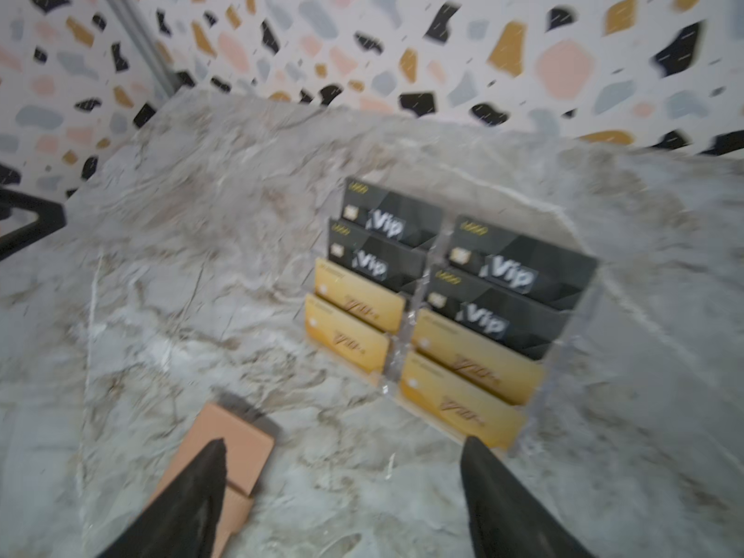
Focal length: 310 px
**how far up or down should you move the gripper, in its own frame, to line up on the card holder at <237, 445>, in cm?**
14.7 cm down.

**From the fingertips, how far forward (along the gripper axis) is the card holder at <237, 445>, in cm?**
11.3 cm.

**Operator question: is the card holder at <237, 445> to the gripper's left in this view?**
Yes.

